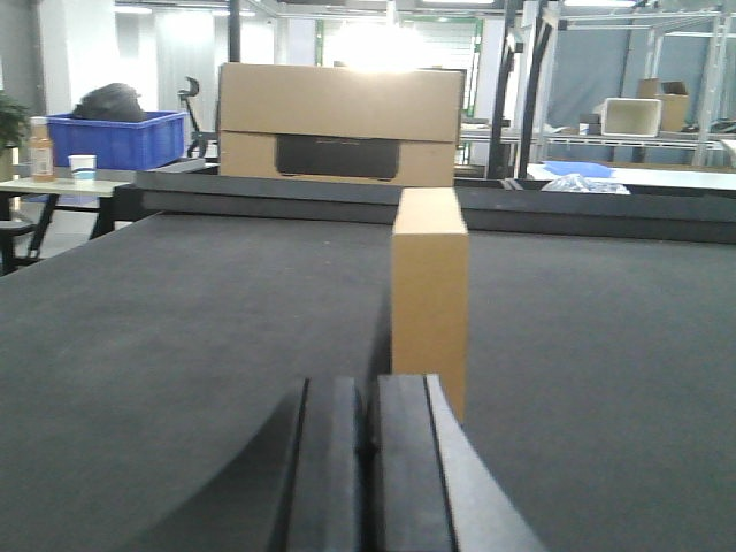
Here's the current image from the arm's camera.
Q1. Estimate how far from the lens the point at (398, 301) is.
A1. Roughly 388 millimeters from the viewpoint.

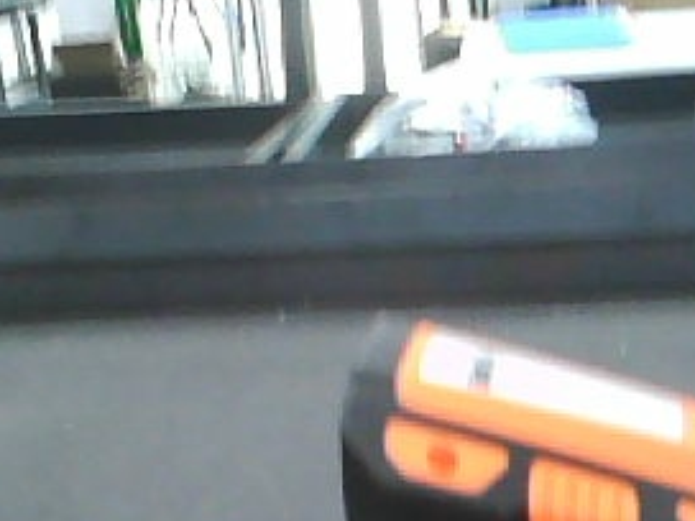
Q2. Estimate how far from the lens the point at (578, 54) is.
A2. Roughly 2123 millimeters from the viewpoint.

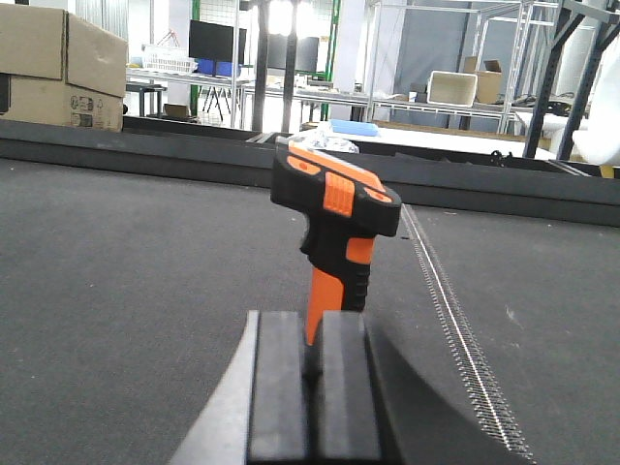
Q3. Estimate how far from the lens the point at (324, 168) is.
A3. Roughly 331 millimeters from the viewpoint.

